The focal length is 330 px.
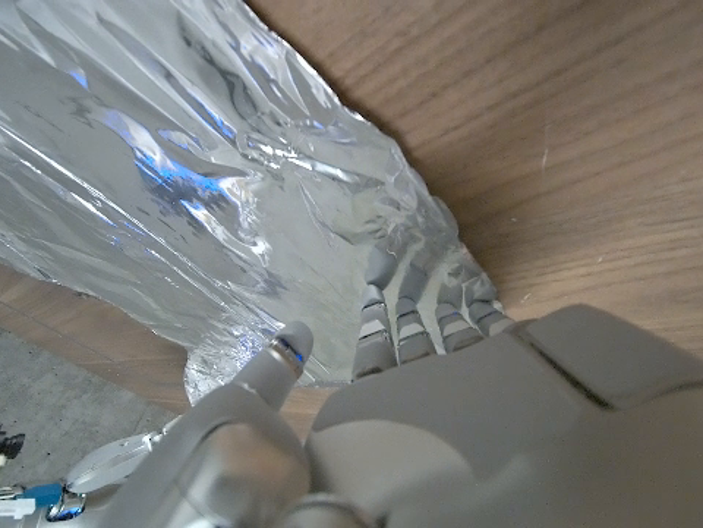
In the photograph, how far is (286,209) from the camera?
157 millimetres

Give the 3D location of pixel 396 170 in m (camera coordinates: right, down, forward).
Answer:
(0.018, -0.034, 0.129)

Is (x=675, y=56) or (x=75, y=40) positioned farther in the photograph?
(x=75, y=40)

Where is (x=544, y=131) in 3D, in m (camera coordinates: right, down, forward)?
(0.064, -0.040, 0.105)

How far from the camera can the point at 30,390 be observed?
687 millimetres

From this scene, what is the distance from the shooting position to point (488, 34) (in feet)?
0.31

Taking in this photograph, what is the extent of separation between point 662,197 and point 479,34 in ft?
0.27

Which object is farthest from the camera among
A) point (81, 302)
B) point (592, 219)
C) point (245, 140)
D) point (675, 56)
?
point (81, 302)

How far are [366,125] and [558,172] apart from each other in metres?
0.07

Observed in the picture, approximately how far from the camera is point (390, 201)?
0.14 metres

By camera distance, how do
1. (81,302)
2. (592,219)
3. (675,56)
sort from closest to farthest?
(675,56), (592,219), (81,302)

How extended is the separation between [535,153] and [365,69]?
64mm

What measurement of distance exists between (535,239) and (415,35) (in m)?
0.09

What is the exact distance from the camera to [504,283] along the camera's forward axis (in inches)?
6.09

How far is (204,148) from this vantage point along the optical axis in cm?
15.1

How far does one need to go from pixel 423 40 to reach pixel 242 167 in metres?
0.09

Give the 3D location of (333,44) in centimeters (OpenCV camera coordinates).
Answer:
(-0.6, -6.6, 10.9)

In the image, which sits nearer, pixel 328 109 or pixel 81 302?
pixel 328 109

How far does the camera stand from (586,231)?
0.12 m

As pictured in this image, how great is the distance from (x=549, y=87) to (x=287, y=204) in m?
0.11

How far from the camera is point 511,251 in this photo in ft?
0.46

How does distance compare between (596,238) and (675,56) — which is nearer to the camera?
(675,56)

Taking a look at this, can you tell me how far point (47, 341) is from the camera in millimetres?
476
